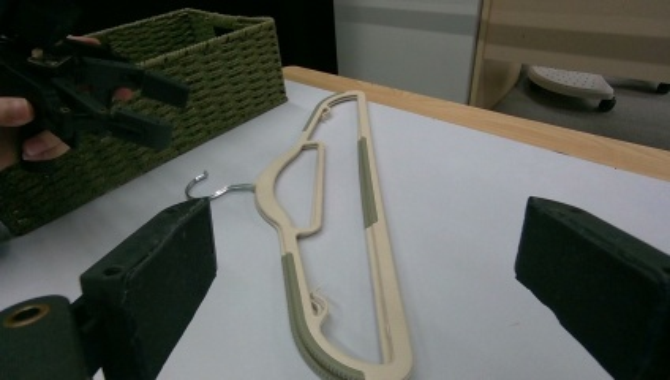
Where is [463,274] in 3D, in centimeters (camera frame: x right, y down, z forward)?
(9.9, 6.5, 26.1)

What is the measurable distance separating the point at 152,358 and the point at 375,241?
0.768ft

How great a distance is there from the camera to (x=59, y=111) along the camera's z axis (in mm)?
233

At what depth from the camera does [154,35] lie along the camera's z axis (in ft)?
1.948

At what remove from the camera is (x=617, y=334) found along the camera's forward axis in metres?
0.067

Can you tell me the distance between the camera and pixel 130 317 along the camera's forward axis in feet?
0.195

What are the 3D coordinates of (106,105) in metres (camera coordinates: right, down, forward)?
(-0.204, -0.076, 0.306)

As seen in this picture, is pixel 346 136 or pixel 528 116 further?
pixel 528 116

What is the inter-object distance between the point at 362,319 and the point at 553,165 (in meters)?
0.258

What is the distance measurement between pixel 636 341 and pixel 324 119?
17.41 inches

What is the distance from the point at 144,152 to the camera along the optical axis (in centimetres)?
41.2

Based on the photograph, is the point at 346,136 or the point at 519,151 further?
the point at 346,136

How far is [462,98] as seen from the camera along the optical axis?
1.503 metres

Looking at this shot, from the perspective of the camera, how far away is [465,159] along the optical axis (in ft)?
1.225

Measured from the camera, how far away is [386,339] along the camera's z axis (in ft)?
0.731

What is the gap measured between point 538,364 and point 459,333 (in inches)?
1.84
